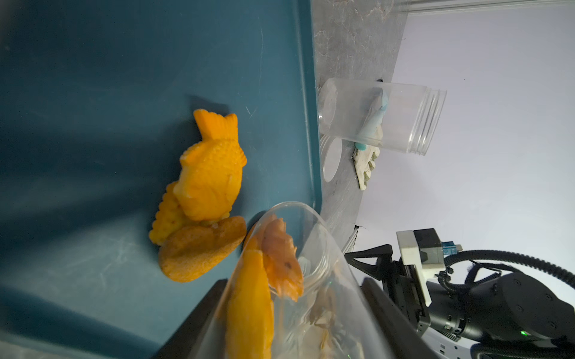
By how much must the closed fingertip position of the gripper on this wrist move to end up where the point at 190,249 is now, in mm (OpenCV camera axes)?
(-50, -16, 6)

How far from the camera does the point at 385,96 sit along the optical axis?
0.203 metres

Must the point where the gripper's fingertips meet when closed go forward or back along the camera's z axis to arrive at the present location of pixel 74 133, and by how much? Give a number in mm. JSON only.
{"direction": "back", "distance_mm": 22}

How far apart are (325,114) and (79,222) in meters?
0.227

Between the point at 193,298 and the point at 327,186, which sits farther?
the point at 327,186

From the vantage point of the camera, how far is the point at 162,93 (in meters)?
0.094

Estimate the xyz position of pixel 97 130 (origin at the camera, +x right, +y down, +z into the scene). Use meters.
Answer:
(-0.075, -0.017, 0.079)

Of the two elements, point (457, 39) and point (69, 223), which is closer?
point (69, 223)

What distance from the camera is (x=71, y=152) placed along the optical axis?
0.244 feet

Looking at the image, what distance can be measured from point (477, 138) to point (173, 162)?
2.562ft

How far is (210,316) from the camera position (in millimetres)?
69

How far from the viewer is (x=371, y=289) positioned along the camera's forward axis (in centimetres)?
8.5

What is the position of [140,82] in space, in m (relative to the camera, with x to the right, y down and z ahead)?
(-0.064, -0.038, 0.086)

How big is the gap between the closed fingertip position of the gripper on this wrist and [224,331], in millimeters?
39

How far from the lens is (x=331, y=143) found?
0.275m

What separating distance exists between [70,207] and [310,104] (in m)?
0.183

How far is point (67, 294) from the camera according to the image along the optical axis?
0.275 feet

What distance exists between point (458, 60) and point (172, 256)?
0.793 meters

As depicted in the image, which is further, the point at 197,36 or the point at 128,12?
the point at 197,36

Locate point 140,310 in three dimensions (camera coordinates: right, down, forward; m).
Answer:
(-0.084, 0.070, 0.112)

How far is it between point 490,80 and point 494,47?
0.078 metres

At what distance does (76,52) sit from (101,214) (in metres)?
0.059

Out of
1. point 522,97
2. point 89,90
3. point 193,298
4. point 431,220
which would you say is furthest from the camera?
point 431,220

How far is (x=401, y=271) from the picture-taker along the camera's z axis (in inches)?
11.83

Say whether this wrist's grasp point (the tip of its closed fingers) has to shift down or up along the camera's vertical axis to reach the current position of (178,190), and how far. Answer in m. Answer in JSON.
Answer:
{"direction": "up", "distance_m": 0.044}

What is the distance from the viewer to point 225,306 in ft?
0.223

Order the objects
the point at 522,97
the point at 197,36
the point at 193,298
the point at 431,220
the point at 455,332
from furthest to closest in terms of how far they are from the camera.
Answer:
the point at 431,220
the point at 522,97
the point at 455,332
the point at 193,298
the point at 197,36
